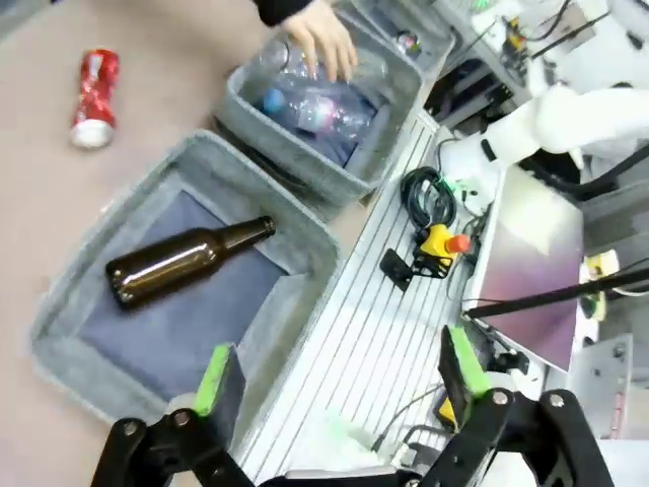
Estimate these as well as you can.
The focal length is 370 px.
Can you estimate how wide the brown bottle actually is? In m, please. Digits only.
0.051
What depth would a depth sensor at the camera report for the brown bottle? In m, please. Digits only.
0.330
